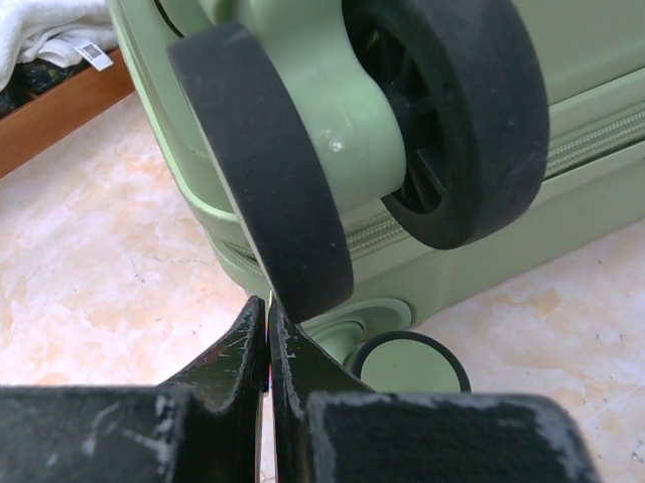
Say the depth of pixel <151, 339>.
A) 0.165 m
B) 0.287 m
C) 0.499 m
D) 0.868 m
B
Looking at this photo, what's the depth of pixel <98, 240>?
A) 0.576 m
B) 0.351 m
B
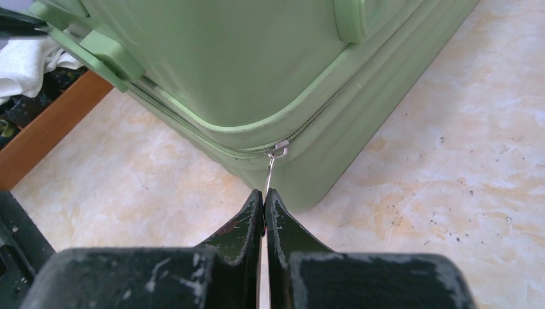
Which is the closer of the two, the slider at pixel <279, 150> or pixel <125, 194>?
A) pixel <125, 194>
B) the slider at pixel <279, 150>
B
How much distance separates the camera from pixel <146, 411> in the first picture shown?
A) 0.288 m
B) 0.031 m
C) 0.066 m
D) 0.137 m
B
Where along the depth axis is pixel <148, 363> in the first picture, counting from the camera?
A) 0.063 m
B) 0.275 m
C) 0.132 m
B
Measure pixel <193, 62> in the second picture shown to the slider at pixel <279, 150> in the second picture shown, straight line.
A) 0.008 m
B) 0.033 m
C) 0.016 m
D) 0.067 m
D
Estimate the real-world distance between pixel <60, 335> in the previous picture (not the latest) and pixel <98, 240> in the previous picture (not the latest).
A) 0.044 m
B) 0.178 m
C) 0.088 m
C
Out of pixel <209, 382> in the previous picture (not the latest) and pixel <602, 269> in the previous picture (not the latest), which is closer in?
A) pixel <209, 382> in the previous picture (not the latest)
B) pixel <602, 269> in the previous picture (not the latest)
A
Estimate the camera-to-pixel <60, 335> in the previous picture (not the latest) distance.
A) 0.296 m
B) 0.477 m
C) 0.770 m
A
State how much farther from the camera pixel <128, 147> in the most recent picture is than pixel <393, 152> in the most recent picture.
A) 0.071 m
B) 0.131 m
B
